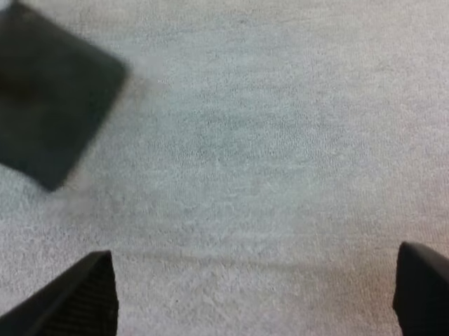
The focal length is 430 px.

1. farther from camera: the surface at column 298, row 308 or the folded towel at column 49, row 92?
the folded towel at column 49, row 92
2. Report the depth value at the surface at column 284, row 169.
about 400 millimeters
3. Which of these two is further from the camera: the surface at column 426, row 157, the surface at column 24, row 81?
the surface at column 24, row 81
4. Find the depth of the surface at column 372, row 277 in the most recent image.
about 354 millimeters
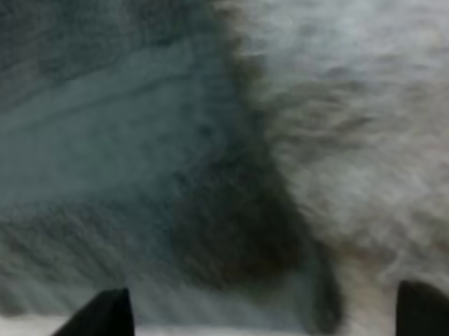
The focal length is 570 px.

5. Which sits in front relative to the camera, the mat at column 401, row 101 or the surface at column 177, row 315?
the mat at column 401, row 101
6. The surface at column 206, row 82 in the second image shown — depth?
about 115 millimeters
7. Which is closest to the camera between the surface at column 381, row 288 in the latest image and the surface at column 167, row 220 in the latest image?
the surface at column 381, row 288 in the latest image
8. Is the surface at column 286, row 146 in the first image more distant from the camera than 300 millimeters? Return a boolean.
true
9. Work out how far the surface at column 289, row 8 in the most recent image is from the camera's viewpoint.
about 98 millimeters
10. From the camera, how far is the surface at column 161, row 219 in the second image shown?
about 132 millimeters
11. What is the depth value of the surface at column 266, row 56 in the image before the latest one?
about 442 millimeters
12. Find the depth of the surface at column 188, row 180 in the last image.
about 122 millimeters
